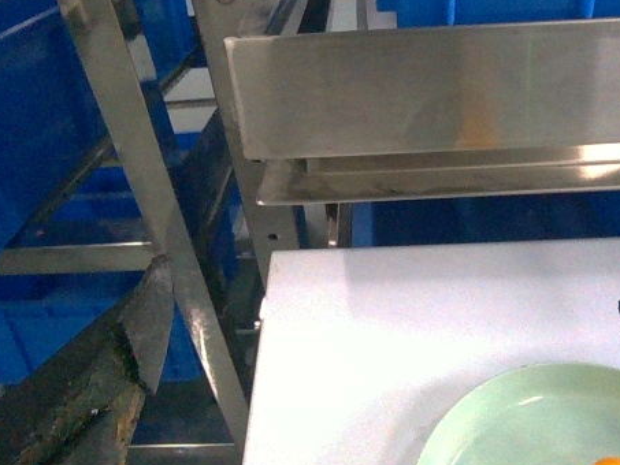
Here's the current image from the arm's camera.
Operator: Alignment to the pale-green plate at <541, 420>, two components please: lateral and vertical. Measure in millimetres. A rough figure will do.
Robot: Right 96 millimetres, down 185 millimetres.
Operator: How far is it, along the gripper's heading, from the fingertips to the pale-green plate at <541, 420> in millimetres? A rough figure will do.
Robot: 103 millimetres.
